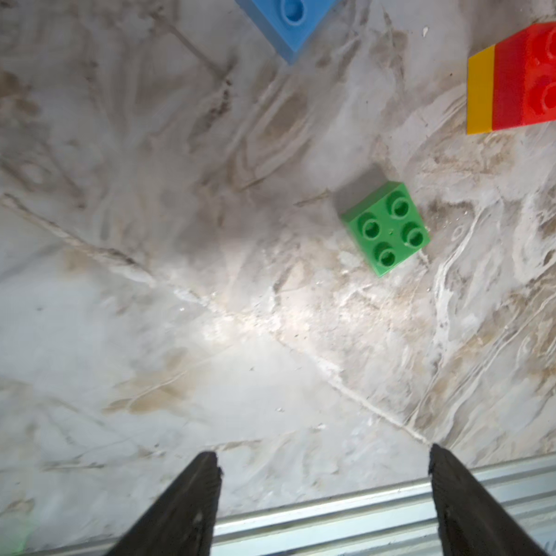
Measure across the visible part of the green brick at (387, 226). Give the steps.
Actual size ≈ 3.2 cm
Opposite edges: (359, 245), (416, 208)
Apparent size = sqrt((416 - 359)^2 + (245 - 208)^2) = 68 px
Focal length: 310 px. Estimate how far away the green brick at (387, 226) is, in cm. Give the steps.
Distance = focal length * actual size / apparent size = 310 * 3.2 / 68 = 14.6 cm
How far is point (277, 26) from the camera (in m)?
0.117
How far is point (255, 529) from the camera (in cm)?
22.6
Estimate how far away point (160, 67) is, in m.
0.130
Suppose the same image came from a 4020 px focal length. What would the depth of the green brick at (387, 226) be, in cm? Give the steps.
Distance = focal length * actual size / apparent size = 4020 * 3.2 / 68 = 189.2 cm
